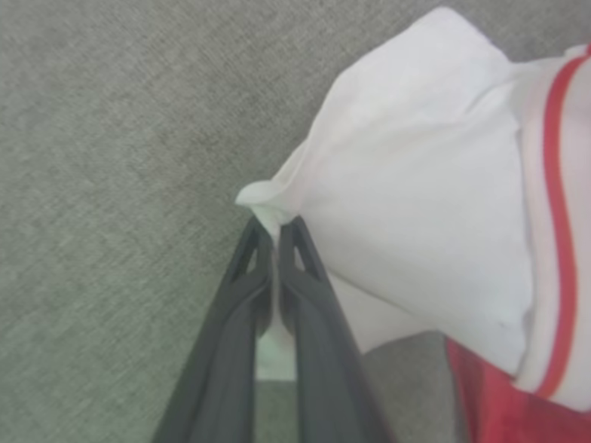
Need depth of the surface at column 4, row 62 from the camera.
Approximately 11.1cm
distance camera the surface at column 130, row 47
Approximately 11.2cm
Next, the distance between the surface at column 181, row 187 and the surface at column 4, row 62.
Approximately 7.2cm
Quick one: depth of the surface at column 181, row 187?
Approximately 11.0cm
